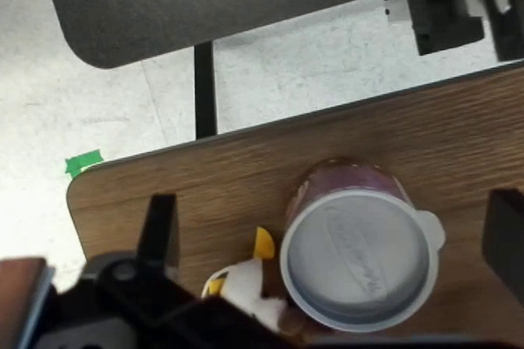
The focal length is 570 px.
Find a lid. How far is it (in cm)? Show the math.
Pixel: (356, 255)
Edge pixels: (287, 233), (431, 288)
Apparent size = sqrt((431 - 287)**2 + (288 - 233)**2) = 154 px
Physical size ~ 6.1 cm
Distance = focal length * physical size / apparent size = 570 * 6.1 / 154 = 22.6 cm
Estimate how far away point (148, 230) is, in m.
0.133
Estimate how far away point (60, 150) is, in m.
1.092
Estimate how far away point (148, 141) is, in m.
1.069
